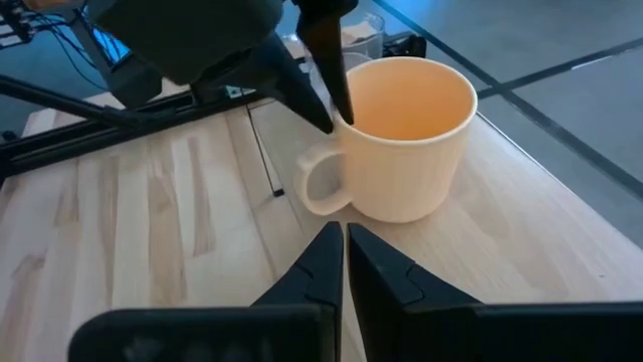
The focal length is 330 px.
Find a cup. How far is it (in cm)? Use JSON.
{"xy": [400, 147], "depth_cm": 18.3}
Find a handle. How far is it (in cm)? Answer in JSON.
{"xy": [325, 150], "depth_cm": 20.0}
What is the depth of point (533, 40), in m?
2.23
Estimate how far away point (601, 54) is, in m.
2.04
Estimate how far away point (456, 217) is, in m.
0.24
